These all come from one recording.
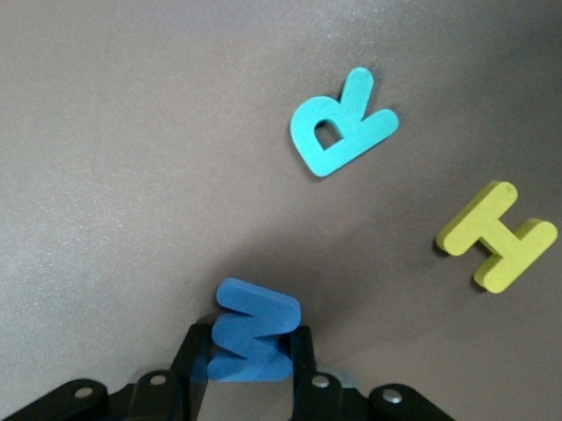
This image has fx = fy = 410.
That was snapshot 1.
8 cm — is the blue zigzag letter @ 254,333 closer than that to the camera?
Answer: No.
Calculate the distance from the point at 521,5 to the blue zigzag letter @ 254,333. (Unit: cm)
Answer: 14.6 cm.
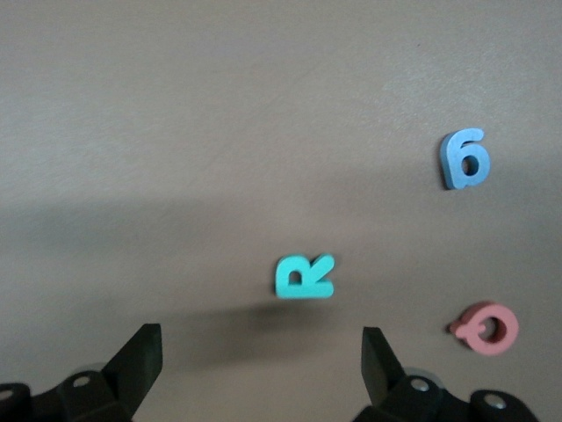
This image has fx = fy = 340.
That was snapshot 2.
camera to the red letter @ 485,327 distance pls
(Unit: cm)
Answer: 21.2 cm.
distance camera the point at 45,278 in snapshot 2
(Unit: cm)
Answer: 20.2 cm.
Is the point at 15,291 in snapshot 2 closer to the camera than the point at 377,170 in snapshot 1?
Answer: No.
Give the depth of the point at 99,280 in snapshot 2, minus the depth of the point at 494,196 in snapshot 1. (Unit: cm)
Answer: 6.3 cm.
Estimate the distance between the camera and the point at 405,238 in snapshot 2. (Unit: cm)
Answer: 20.4 cm.
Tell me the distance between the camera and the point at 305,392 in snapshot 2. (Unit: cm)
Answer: 21.7 cm.
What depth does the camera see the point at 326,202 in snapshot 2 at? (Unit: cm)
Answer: 20.0 cm.
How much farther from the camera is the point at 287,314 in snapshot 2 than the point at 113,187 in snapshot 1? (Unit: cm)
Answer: 6.1 cm.
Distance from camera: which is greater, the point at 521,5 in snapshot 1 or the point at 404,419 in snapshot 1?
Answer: The point at 521,5 in snapshot 1.
